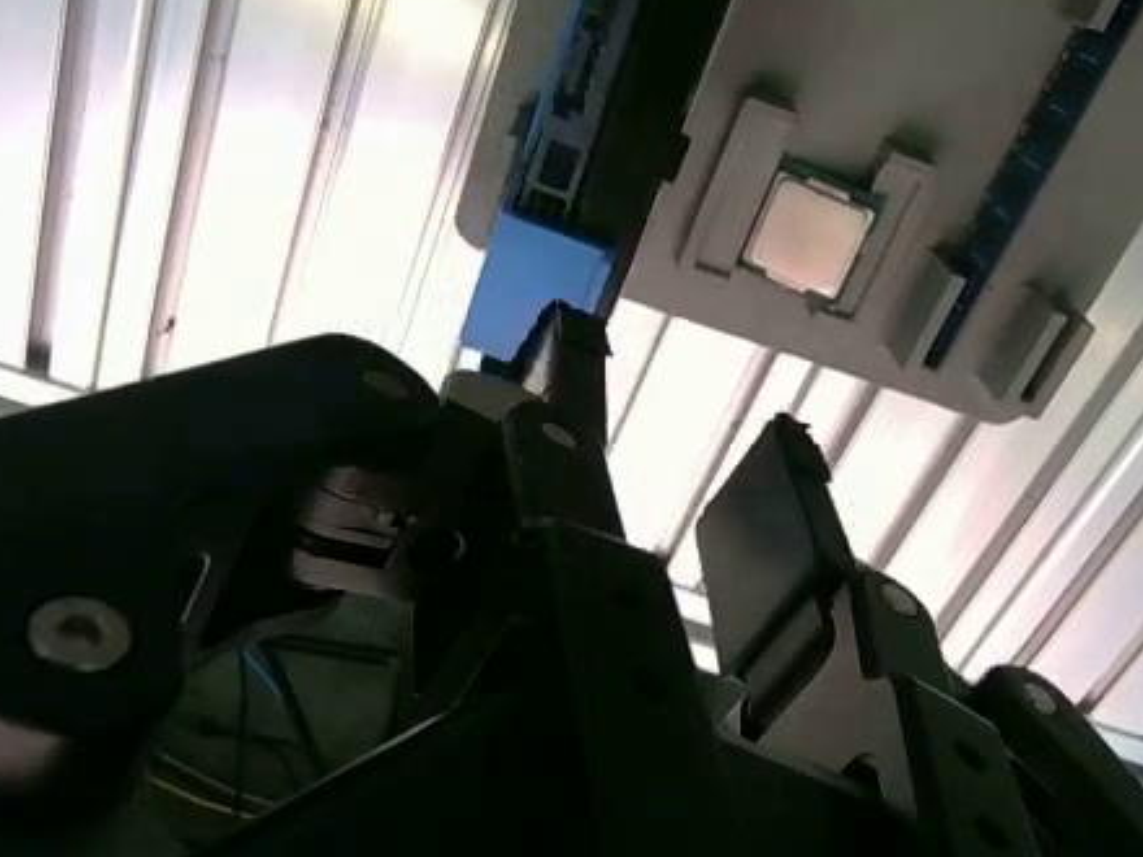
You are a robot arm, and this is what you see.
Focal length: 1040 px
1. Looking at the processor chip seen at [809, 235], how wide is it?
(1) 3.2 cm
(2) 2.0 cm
(1) 3.2 cm
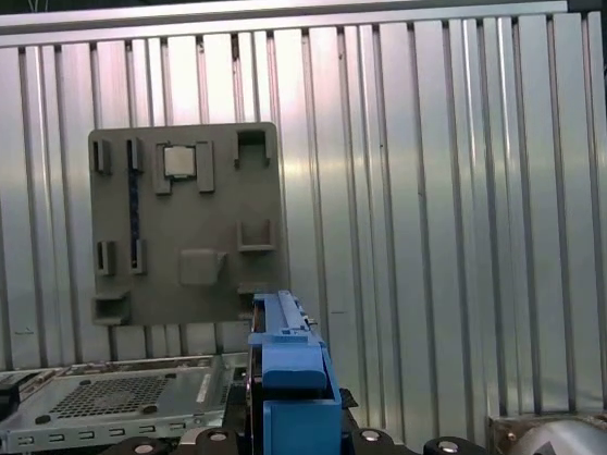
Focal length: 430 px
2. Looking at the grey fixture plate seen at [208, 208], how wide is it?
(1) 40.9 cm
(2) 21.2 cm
(2) 21.2 cm
